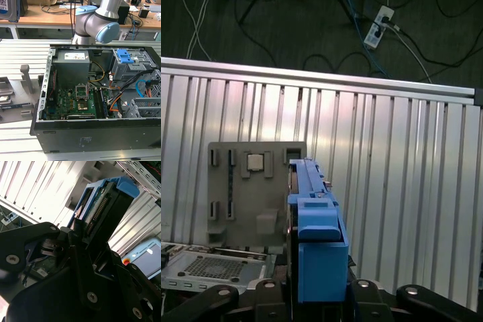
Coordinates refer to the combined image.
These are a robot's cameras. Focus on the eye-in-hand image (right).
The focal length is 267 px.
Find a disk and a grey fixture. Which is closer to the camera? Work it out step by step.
Disk: pixel (314, 228), depth ≈ 10.6 cm
Grey fixture: pixel (256, 194), depth ≈ 55.6 cm
Depths: 10.6 < 55.6
Closer to the camera: disk
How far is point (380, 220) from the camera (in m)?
0.566
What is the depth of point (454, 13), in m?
1.457
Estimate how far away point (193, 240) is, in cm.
55.7
